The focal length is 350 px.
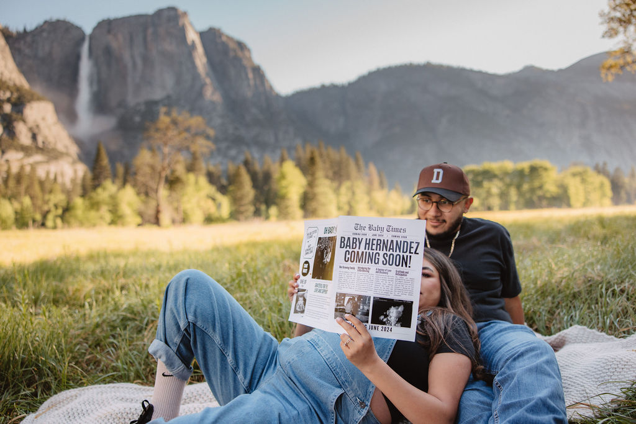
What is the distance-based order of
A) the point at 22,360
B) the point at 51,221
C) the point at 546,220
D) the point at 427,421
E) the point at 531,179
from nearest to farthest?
the point at 427,421 → the point at 22,360 → the point at 51,221 → the point at 546,220 → the point at 531,179

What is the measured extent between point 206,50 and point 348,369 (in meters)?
33.7

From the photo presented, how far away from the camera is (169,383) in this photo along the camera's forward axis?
1392 millimetres

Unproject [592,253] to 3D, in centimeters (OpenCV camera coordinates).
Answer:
(261, 40, 331)

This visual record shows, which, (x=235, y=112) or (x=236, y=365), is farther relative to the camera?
(x=235, y=112)

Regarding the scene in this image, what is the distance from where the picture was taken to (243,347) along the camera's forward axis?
4.66 ft

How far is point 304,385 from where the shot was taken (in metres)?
1.25

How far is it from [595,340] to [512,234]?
565cm

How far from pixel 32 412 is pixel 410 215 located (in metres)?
21.1

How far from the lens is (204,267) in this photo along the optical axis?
4.27 meters

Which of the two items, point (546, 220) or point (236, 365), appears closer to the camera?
point (236, 365)

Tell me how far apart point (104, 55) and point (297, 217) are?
10.5 m

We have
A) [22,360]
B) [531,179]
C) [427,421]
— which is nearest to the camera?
[427,421]

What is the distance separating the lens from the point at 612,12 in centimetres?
619

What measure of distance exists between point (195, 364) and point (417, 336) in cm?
188

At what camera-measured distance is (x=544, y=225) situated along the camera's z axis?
843 cm

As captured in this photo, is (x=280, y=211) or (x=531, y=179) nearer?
(x=280, y=211)

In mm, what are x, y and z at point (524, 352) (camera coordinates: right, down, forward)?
(761, 520, 1287)

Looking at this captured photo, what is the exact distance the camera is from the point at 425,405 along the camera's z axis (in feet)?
3.45

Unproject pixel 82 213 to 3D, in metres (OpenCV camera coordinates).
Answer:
(-5.90, 0.05, 8.73)

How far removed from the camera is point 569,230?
6.14 metres

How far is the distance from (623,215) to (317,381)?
9.99 metres

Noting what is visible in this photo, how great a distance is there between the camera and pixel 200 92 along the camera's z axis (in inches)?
983
